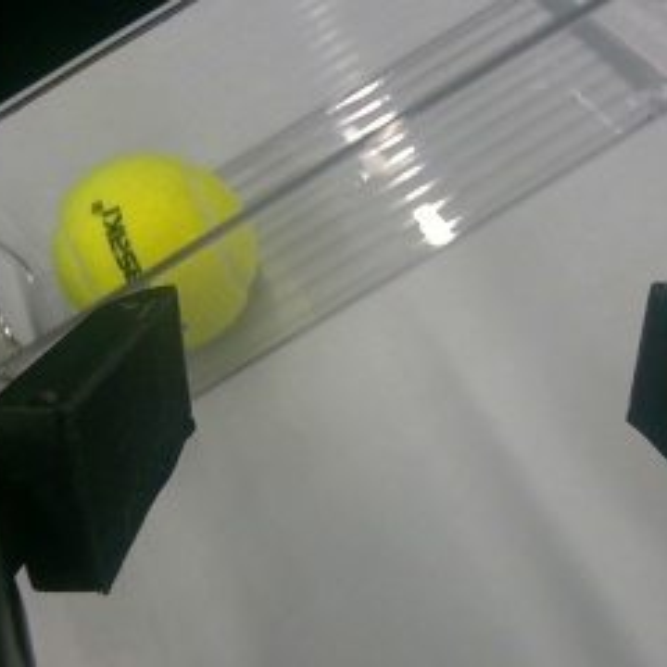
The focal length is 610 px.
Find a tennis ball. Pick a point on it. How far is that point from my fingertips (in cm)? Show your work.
Where the fingertips would meet: at (416, 368), depth ≈ 11.2 cm
Tennis ball: at (145, 201), depth ≈ 18.6 cm
Ahead = object depth - fingertip depth = 18.6 - 11.2 = 7.4 cm
Right of the fingertips ≈ -7.8 cm
Down from the fingertips ≈ -4.7 cm
Distance = √(ahead² + right² + down²) = √(7.4² + (-7.8)² + (-4.7)²) = 11.7 cm
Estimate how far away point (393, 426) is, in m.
0.21
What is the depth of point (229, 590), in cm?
19.9
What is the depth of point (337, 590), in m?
0.19
